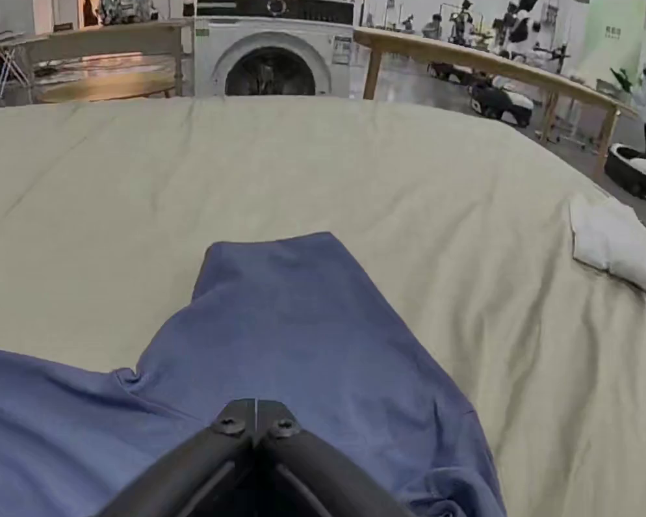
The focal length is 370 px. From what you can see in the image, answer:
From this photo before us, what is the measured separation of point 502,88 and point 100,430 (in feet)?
14.752

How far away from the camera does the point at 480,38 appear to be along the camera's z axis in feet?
17.603

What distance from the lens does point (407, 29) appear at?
663.8cm

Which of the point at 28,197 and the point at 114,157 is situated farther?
the point at 114,157

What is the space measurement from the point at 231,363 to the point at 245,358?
0.035 feet

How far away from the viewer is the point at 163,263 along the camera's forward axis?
0.300 m

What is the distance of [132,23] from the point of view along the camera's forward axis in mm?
1170

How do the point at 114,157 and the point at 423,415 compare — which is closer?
the point at 423,415

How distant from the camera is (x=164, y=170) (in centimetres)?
43.7

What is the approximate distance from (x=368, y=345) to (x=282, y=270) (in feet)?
0.314

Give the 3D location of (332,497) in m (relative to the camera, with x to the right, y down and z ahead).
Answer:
(0.004, 0.054, 0.074)

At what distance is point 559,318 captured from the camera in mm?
314

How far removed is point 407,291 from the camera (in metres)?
0.318

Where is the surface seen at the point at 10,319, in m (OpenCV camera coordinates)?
(-0.241, 0.053, 0.215)

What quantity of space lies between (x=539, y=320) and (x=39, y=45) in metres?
1.750

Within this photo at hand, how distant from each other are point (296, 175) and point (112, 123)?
0.391 meters

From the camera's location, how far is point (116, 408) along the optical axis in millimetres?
192

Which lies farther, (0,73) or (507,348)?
(0,73)

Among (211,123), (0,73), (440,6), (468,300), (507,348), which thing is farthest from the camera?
(440,6)

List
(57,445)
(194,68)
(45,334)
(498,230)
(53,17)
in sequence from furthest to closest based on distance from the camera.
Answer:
(53,17) → (194,68) → (498,230) → (45,334) → (57,445)

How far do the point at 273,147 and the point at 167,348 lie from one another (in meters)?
0.381

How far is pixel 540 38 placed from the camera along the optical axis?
10.629ft

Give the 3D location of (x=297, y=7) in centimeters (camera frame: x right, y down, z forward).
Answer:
(-5.7, -88.3, 111.1)
